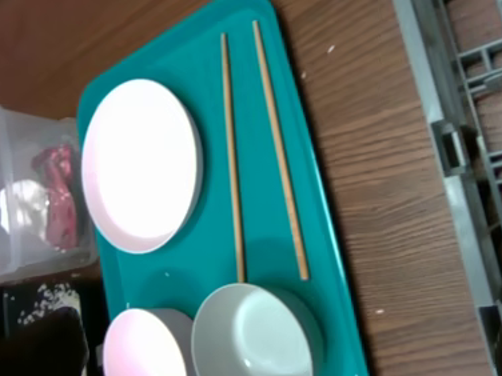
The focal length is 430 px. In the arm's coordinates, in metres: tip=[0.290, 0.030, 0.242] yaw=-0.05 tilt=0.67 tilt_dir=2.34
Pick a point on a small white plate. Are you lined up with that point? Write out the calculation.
Small white plate: pixel (142, 170)
Going straight down, the gripper lands at: (463, 226)
Error right in the image ~ -0.333 m
Error up in the image ~ 0.041 m
Image right, in the arm's axes = (cos(yaw), sin(yaw)) = (cos(-0.05), sin(-0.05)) = (0.999, -0.050)
Image up, in the arm's axes = (-sin(yaw), cos(yaw)) = (0.050, 0.999)
Move = error right * image right + error up * image up = -0.333 * (0.999, -0.050) + 0.041 * (0.050, 0.999) = (-0.331, 0.058) m
Goal = tip + move = (0.290, 0.030) + (-0.331, 0.058) = (-0.041, 0.088) m
Length of the move = sqrt((-0.331)**2 + 0.058**2) = 0.336 m
Lined up (within 0.02 m)? 0.336 >= 0.02, so no
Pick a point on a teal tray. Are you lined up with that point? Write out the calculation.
Teal tray: pixel (168, 278)
Going straight down, the gripper lands at: (463, 226)
Error right in the image ~ -0.295 m
Error up in the image ~ -0.074 m
Image right, in the arm's axes = (cos(yaw), sin(yaw)) = (cos(-0.05), sin(-0.05)) = (0.999, -0.050)
Image up, in the arm's axes = (-sin(yaw), cos(yaw)) = (0.050, 0.999)
Move = error right * image right + error up * image up = -0.295 * (0.999, -0.050) + (-0.074) * (0.050, 0.999) = (-0.298, -0.059) m
Goal = tip + move = (0.290, 0.030) + (-0.298, -0.059) = (-0.008, -0.029) m
Length of the move = sqrt((-0.298)**2 + (-0.059)**2) = 0.304 m
Lined up (within 0.02 m)? 0.304 >= 0.02, so no
